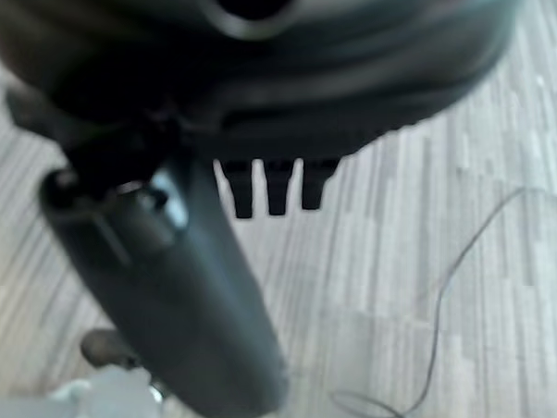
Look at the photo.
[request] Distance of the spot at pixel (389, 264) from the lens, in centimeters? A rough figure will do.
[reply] The depth at the spot at pixel (389, 264) is 69 cm.
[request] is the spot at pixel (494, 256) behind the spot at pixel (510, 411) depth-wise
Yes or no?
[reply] yes
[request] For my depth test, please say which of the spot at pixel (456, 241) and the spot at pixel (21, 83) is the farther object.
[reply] Between the spot at pixel (456, 241) and the spot at pixel (21, 83), the one lying at greater depth is the spot at pixel (456, 241).
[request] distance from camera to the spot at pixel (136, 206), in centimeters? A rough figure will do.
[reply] Measured from the camera, the spot at pixel (136, 206) is 7 cm away.
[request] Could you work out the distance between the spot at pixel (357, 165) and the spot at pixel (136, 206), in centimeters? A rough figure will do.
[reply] The estimated distance from the spot at pixel (136, 206) to the spot at pixel (357, 165) is 77 cm.
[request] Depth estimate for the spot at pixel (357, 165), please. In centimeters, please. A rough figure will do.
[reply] The spot at pixel (357, 165) has a depth from the camera of 78 cm.
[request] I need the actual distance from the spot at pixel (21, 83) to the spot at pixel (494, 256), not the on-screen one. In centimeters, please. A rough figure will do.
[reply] The segment joining the spot at pixel (21, 83) and the spot at pixel (494, 256) has a length of 97 cm.
